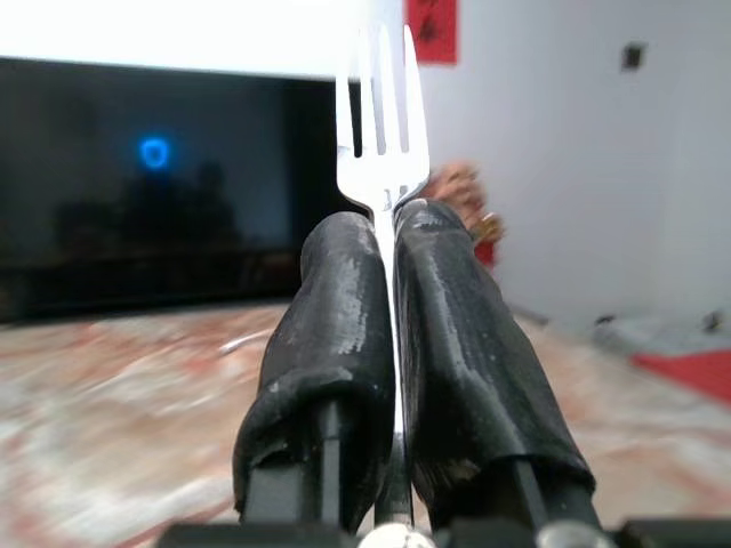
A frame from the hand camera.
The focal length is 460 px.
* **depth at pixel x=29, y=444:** 38 cm
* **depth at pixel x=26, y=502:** 31 cm
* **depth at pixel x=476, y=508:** 7 cm
